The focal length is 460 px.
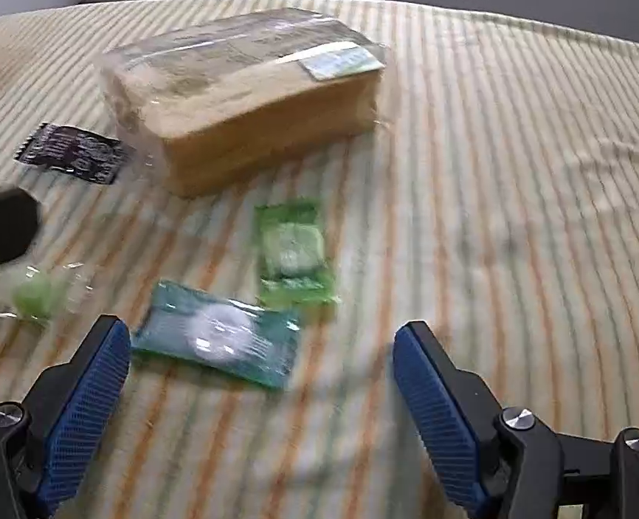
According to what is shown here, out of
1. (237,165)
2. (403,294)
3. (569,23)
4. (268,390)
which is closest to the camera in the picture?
(268,390)

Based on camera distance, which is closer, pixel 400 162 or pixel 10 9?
pixel 400 162

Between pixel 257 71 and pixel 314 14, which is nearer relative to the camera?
pixel 257 71

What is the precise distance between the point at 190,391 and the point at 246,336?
22mm

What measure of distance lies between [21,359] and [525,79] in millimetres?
267

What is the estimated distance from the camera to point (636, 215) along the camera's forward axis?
163 mm

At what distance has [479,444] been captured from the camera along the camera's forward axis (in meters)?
0.08

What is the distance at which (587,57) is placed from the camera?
0.807ft

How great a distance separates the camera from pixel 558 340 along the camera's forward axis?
129 millimetres

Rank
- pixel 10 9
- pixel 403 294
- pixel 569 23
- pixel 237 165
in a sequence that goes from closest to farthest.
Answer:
pixel 403 294, pixel 237 165, pixel 10 9, pixel 569 23

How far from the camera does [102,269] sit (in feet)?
0.45

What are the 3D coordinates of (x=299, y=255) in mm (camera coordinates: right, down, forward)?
(-6, -1, 144)

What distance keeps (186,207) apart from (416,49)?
0.16 meters

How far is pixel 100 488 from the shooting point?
97 mm

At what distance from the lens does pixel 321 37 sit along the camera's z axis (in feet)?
0.58

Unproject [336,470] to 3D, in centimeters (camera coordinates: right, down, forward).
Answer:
(0.5, 5.3, 10.5)

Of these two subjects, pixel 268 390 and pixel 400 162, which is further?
pixel 400 162

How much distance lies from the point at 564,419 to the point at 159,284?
0.420 ft

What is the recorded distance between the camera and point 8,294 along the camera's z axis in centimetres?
12.8

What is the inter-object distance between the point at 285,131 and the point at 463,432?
0.405 ft

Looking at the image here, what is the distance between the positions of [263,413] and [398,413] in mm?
35

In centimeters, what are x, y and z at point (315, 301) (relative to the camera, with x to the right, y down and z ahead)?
(-0.1, 1.2, 13.4)

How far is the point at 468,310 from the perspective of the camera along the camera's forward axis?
0.445ft
